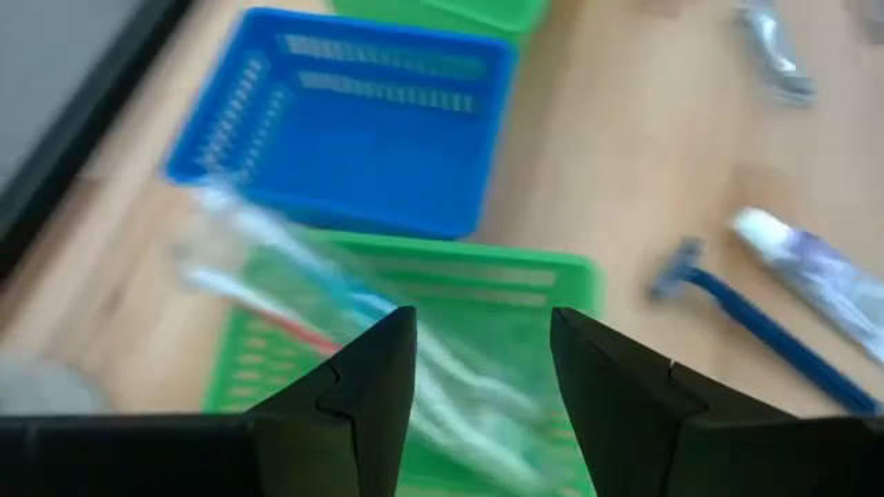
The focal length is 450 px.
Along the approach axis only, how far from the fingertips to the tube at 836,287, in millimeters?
105 millimeters
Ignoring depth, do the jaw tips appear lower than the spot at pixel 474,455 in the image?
no
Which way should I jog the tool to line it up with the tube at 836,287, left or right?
right
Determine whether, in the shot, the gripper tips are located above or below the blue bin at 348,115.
below
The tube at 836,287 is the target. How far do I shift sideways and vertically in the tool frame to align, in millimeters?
right by 183 millimeters; down by 36 millimeters
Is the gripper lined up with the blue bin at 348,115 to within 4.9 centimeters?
no
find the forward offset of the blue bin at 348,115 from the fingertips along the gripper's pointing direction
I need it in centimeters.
19.8 centimeters
